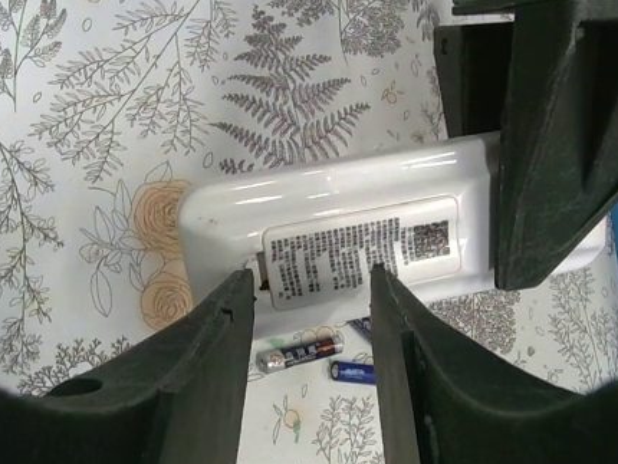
### depth from camera for the remote at column 338, row 253
Roughly is fine. Say it as you would aloud.
One hundred fifty-five millimetres.

### Report the depth value at pixel column 565, row 279. Roughly is fine. Say it as you would aloud.
Three hundred eighty millimetres.

### camera to pixel column 75, row 0 distance pls
Roughly is fine. Say it as you would aloud.
Two hundred seventy-eight millimetres.

### ok so pixel column 222, row 164 and pixel column 250, row 336, which one is further away from the camera in this shot
Pixel column 222, row 164.

### How far is it from the remote at column 338, row 253 over to pixel column 147, row 349? Roughly is fine. Say it as you would aloud.
Seventy-two millimetres.

### How far from pixel column 75, row 0 is pixel column 542, row 152? Roughly is fine. Say it as you would aloud.
Two hundred forty-one millimetres.

### How far into the scene is pixel column 542, row 152, counting from the camera? Roughly is fine. Say it as you would aloud.
One hundred forty-six millimetres.

### Pixel column 147, row 349 or pixel column 459, row 194: which one is farther away from the camera?
Pixel column 459, row 194.

